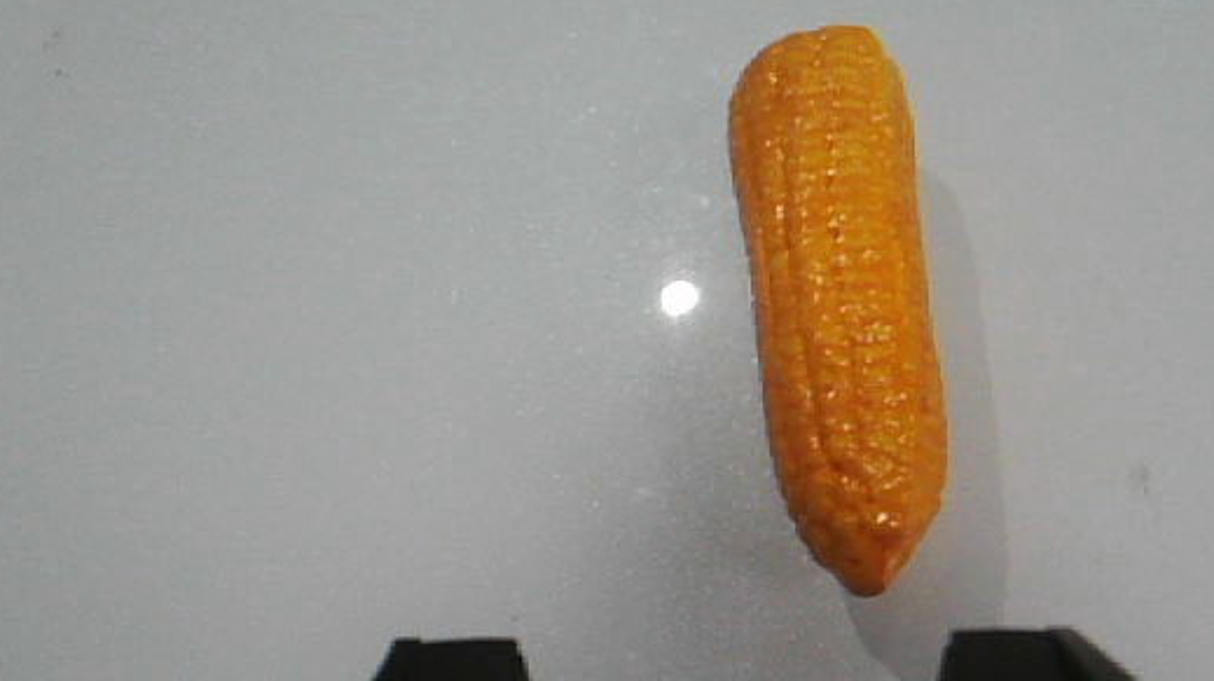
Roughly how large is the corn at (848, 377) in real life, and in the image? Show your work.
Physical size ≈ 13.3 cm
Endpoints: (808, 30), (873, 593)
Apparent size = √((873 - 808)² + (593 - 30)²) = 567 px
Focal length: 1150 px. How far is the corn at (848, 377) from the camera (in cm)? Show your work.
Distance from the camera = focal length · physical size / apparent size = 1150 · 13.3 / 567 = 27.0 cm
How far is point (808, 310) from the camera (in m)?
0.247
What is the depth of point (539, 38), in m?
0.353
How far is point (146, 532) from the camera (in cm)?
31.3
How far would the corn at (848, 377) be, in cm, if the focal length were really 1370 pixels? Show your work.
Distance from the camera = focal length · physical size / apparent size = 1370 · 13.3 / 567 = 32.1 cm
